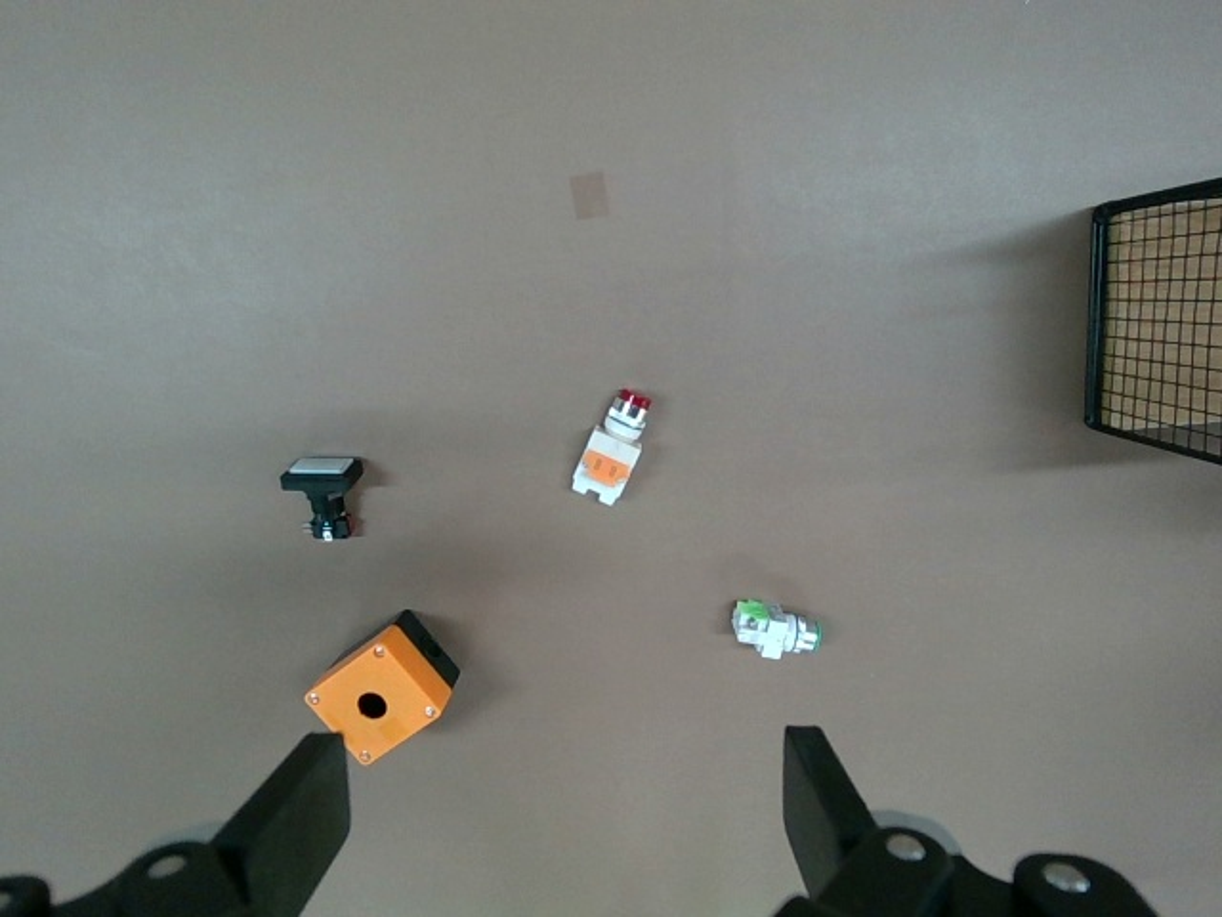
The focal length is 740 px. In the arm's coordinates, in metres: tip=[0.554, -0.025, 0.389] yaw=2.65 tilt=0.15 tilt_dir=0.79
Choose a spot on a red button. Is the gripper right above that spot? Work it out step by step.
Red button: at (611, 451)
Spot straight below the gripper: (624, 433)
Offset right in the image ≈ -0.009 m
Offset up in the image ≈ -0.013 m
Image right, in the arm's axes = (cos(yaw), sin(yaw)) = (cos(2.65), sin(2.65)) = (-0.882, 0.472)
Image up, in the arm's axes = (-sin(yaw), cos(yaw)) = (-0.472, -0.882)
Move = offset right × image right + offset up × image up = -0.009 × (-0.882, 0.472) + (-0.013) × (-0.472, -0.882) = (0.014, 0.007) m
Target = tip + move = (0.554, -0.025) + (0.014, 0.007) = (0.568, -0.018) m
Length of the move = √(0.014² + 0.007²) = 0.016 m
Lined up (within 0.02 m)? 0.016 < 0.02, so yes
